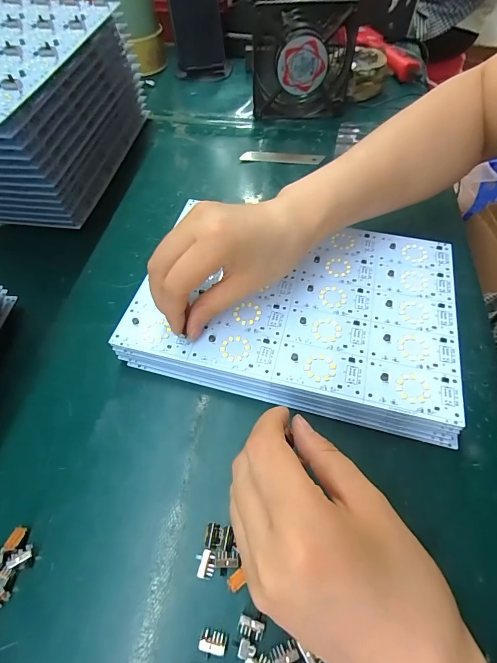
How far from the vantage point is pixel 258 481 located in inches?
5.54

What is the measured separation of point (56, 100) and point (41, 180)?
68mm

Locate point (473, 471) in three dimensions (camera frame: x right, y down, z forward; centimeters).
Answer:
(14.6, 9.1, 22.4)

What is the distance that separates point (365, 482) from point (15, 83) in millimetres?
353

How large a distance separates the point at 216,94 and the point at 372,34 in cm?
27.1

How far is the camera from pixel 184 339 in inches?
9.81

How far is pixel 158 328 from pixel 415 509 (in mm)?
208

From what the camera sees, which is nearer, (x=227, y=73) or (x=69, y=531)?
(x=69, y=531)

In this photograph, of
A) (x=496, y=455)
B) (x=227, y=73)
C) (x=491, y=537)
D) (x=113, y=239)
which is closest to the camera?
(x=491, y=537)

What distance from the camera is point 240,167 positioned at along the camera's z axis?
41.5cm

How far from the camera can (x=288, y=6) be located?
14.91 inches

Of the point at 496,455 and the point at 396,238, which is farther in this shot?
the point at 396,238

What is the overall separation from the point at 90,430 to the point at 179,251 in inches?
5.46

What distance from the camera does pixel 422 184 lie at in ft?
0.958

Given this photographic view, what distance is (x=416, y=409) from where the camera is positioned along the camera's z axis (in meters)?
0.217

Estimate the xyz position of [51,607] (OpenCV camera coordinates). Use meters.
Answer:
(-0.108, 0.151, 0.190)

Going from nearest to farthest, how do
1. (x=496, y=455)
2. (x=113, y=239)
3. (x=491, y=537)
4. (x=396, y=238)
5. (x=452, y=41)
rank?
(x=491, y=537)
(x=496, y=455)
(x=396, y=238)
(x=113, y=239)
(x=452, y=41)

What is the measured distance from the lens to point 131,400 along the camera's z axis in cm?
25.4

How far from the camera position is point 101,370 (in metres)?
0.265

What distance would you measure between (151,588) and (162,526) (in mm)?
31

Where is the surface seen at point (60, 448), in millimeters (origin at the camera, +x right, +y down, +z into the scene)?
(-127, 79, 234)

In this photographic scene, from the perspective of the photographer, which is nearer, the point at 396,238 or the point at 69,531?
the point at 69,531

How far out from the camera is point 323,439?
0.573 feet
